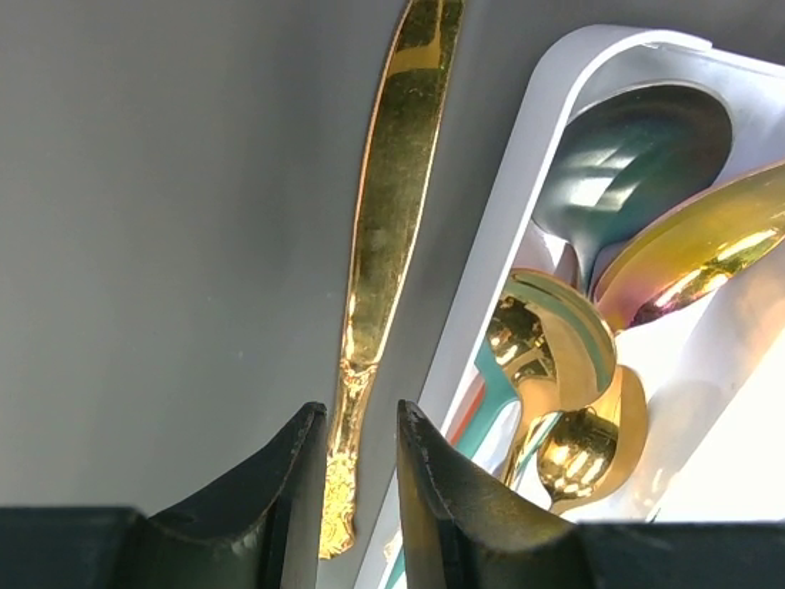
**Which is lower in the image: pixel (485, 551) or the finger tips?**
Pixel (485, 551).

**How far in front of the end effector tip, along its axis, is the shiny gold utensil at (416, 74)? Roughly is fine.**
7 cm.

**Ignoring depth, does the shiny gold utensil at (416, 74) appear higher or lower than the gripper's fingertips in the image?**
Higher.

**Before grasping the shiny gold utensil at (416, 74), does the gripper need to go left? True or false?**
False.

